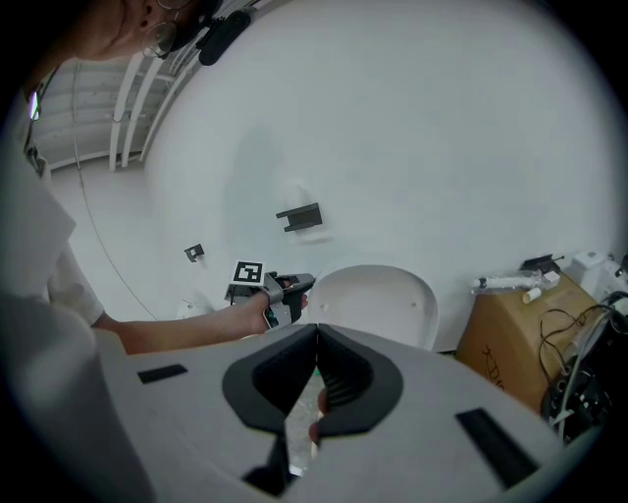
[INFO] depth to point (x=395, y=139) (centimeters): 42.7
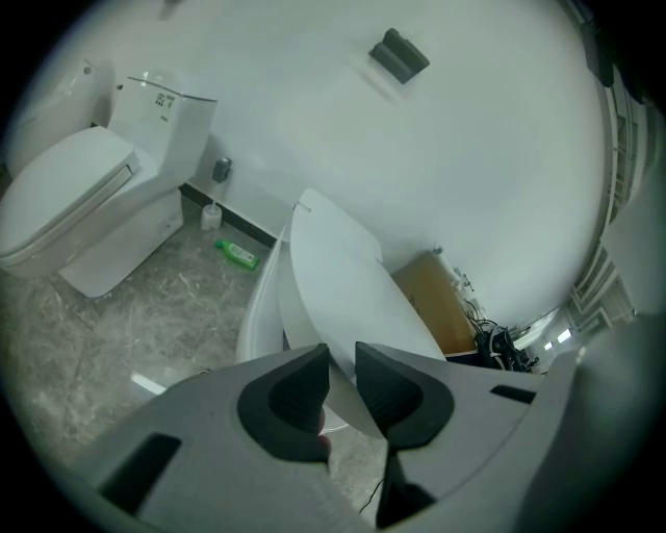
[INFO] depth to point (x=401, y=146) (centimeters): 50.2
